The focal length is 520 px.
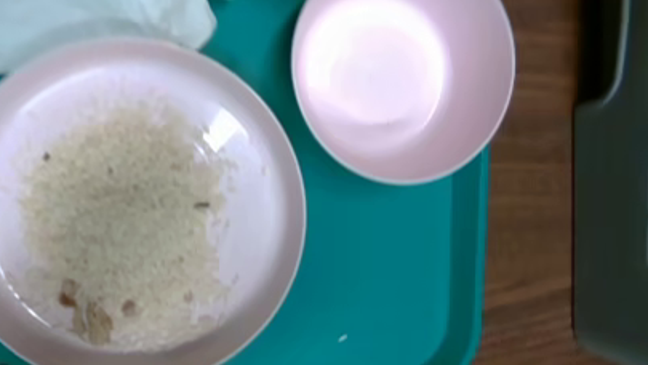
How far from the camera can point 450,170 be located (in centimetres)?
27.8

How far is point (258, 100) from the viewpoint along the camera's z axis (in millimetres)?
276

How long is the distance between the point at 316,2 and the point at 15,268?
0.210 metres

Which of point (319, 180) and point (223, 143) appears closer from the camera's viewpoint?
point (223, 143)

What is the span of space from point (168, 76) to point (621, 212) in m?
0.274

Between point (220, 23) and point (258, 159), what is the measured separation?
78 mm

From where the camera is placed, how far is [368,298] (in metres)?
0.324

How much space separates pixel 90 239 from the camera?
27.1 centimetres

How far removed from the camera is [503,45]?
286 millimetres

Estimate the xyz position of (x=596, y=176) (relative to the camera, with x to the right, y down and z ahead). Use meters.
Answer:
(0.168, -0.003, 0.341)

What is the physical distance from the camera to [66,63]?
0.848 feet

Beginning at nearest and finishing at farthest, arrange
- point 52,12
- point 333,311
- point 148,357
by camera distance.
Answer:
point 52,12, point 148,357, point 333,311

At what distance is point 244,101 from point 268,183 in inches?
1.92

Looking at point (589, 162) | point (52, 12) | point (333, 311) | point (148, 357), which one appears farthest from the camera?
point (589, 162)

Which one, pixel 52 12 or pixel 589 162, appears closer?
pixel 52 12

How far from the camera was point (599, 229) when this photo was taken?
340 millimetres

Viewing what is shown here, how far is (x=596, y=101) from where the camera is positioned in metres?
0.337

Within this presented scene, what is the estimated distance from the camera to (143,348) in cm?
28.5

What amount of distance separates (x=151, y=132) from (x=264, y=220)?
0.080 metres

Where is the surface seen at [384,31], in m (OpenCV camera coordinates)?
(0.033, -0.085, 0.304)

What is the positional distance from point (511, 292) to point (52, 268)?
284 mm

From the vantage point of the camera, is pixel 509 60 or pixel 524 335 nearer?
pixel 509 60

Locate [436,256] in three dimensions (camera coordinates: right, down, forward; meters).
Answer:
(0.070, 0.047, 0.335)
